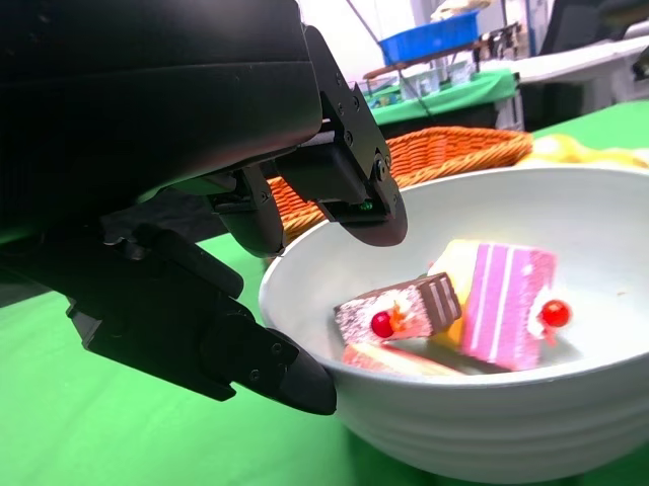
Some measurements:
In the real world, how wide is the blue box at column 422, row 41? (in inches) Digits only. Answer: 3
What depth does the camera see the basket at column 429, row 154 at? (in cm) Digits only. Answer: 51
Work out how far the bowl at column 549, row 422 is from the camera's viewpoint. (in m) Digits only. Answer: 0.12
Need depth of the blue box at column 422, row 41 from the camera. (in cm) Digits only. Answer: 105
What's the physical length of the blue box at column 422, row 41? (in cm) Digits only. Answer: 25
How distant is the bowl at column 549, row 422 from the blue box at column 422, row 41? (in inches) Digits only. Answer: 44
